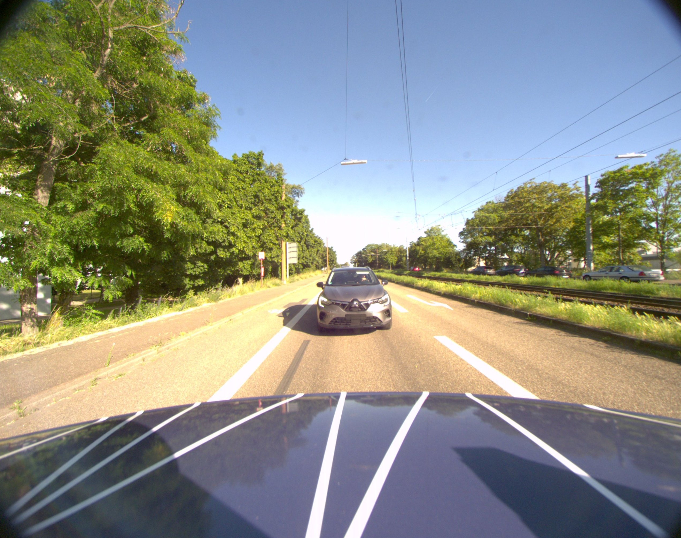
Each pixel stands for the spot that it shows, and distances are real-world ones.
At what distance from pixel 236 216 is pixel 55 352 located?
355 inches

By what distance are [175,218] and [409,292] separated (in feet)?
43.1

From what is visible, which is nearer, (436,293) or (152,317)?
(152,317)

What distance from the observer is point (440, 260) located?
2683 inches

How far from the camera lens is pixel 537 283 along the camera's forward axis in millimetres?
16473

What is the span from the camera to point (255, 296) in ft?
50.0

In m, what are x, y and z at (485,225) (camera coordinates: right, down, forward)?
(28.26, -8.49, 46.93)

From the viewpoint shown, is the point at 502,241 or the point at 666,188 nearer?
the point at 666,188

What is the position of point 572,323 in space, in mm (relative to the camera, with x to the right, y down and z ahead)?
(5294, 1237, 5449)

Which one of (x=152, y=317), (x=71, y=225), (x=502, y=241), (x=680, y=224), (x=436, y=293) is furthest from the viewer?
(x=502, y=241)

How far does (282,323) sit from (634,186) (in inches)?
1293

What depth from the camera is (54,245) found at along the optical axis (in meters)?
5.98

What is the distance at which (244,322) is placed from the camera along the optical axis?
26.9 feet

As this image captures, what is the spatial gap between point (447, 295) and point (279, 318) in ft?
27.0

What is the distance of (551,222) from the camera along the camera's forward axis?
32.8 meters

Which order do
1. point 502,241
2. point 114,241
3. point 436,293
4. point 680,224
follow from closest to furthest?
point 114,241 < point 436,293 < point 680,224 < point 502,241

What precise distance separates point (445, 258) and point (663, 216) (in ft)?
142

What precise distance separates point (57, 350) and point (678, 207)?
146 feet

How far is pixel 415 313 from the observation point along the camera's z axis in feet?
27.8

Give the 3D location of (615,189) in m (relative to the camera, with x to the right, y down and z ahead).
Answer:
(27.76, -8.00, 24.14)

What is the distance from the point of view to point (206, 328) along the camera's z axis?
7.09 m

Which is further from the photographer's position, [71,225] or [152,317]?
[152,317]

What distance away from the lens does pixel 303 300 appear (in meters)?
13.5
